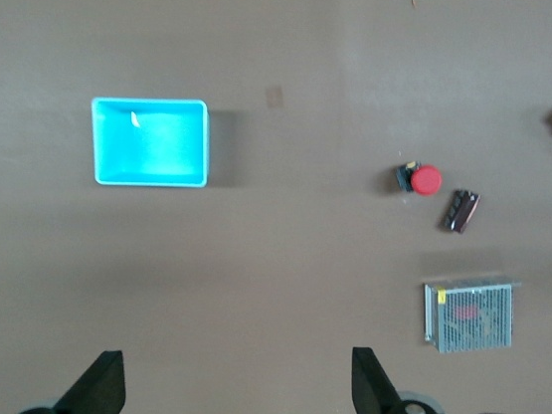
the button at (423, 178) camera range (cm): 50
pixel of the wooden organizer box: Not in this picture.
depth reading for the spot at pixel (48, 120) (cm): 54
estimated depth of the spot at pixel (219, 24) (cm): 53
